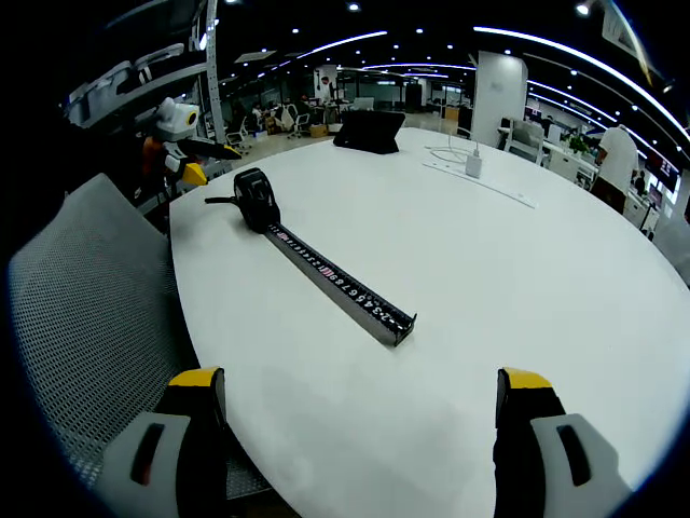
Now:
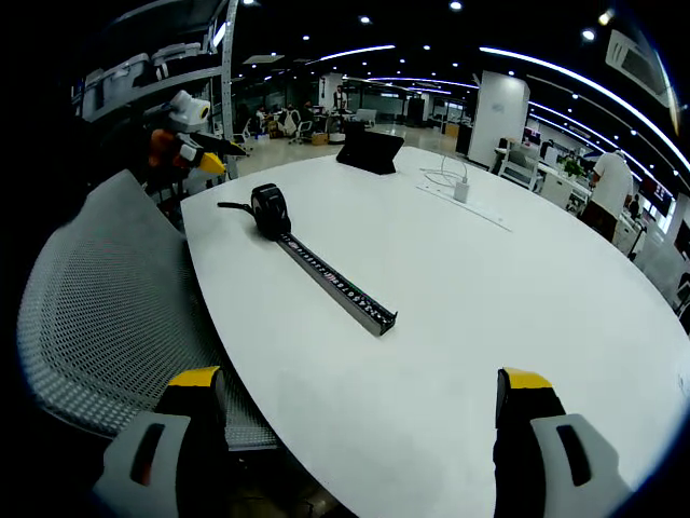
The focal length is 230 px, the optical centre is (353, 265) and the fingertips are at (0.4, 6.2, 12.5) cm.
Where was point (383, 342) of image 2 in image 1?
[397, 353]
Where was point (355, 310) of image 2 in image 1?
[360, 313]
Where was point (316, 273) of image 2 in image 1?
[309, 268]
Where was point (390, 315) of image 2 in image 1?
[407, 319]
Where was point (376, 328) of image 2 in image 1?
[389, 337]
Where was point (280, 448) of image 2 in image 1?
[269, 490]
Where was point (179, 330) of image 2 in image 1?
[157, 349]
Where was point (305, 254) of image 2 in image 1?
[297, 245]
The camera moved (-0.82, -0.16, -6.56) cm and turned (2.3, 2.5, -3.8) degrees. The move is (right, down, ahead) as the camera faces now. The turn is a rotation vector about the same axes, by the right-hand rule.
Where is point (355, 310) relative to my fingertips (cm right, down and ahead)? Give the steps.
Match in image 1: (360, 313)
Lens distortion: small
Without the rotation = (360, 313) rotated by (-2.3, -2.5, 3.8) degrees = (346, 323)
Shift in y = 323 - 310 = 13 px
Pixels from centre = 323 - 265 = 58 px
Depth = (focal length · move down - pixels from centre · move ahead) / shift = (230 · (-0.16) - 58 · (-6.56)) / 13 = (-36.8 - (-380.48)) / 13 = 343.68 / 13 = 26.4 cm
Right of the camera = (x - centre x) · depth / focal length = (355 - 353) · 26.4 / 230 = 0.2 cm
Down from the camera = (y - centre y) · depth / focal length = (310 - 265) · 26.4 / 230 = 5.2 cm
Offset = (right, down, depth) - fingertips = (0.2, 5.2, 26.4) - (0.4, 6.2, 12.5) = (-0.2, -1.0, 13.9) cm
Is that point where the fingertips would close? no
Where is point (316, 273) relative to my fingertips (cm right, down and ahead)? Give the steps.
Match in image 1: (309, 268)
Lens distortion: small
Without the rotation = (309, 268) rotated by (-2.3, -2.5, 3.8) degrees = (298, 274)
Shift in x = 298 - 316 = -18 px
Pixels from centre = 298 - 353 = -55 px
Depth = (focal length · move right - pixels from centre · move ahead) / shift = (230 · (-0.82) - (-55) · (-6.56)) / (-18) = (-188.6 - 360.8) / (-18) = -549.4 / (-18) = 30.5 cm
Right of the camera = (x - centre x) · depth / focal length = (316 - 353) · 30.5 / 230 = -4.9 cm
Down from the camera = (y - centre y) · depth / focal length = (273 - 265) · 30.5 / 230 = 1.1 cm
Offset = (right, down, depth) - fingertips = (-4.9, 1.1, 30.5) - (0.4, 6.2, 12.5) = (-5.3, -5.1, 18.0) cm
Is that point where the fingertips would close? no
